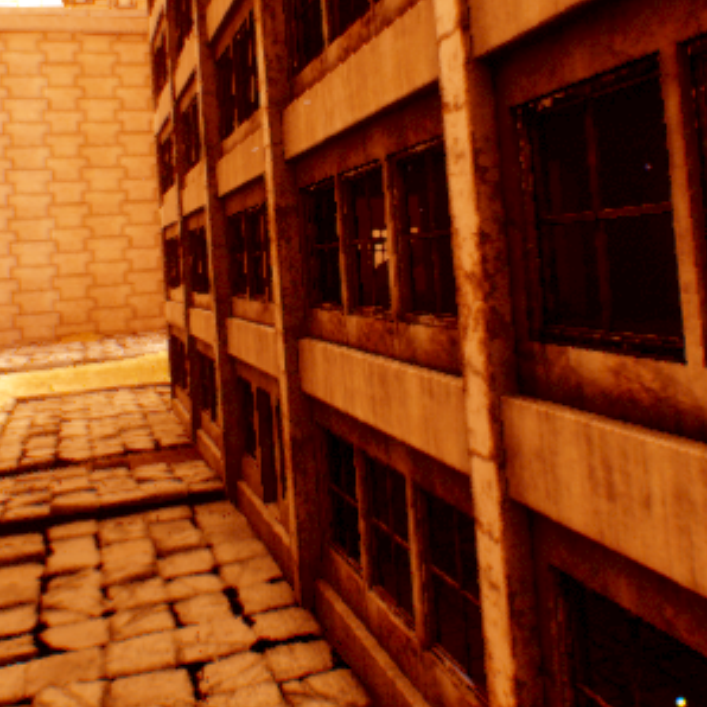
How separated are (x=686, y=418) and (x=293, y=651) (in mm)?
6646

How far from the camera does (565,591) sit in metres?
5.38

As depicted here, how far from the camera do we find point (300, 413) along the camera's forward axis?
33.3 ft

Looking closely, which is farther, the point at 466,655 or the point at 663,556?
the point at 466,655

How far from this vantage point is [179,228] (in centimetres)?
1926

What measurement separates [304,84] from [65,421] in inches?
691

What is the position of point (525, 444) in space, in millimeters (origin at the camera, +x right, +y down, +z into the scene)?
(1092, 537, 5168)

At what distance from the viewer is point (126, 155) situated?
41.8 m

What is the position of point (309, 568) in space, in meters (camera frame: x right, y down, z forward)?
(-0.61, 2.66, 10.42)

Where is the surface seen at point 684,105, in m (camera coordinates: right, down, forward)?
(1.60, -1.23, 3.65)

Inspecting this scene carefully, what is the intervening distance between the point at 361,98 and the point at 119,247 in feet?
124

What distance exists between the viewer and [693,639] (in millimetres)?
4217

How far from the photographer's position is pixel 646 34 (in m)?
3.76

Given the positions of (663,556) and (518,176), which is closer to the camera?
(663,556)

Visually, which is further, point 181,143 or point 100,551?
point 181,143

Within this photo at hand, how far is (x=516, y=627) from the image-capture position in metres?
5.58

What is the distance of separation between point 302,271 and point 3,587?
6387 mm

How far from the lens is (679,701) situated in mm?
7468

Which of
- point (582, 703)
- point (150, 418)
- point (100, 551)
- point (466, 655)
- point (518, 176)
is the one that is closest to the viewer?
point (518, 176)

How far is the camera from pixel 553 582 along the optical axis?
17.8 ft

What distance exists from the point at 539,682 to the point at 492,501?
4.03ft

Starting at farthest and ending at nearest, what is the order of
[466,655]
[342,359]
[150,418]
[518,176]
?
[150,418]
[342,359]
[466,655]
[518,176]

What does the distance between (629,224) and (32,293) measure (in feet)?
120
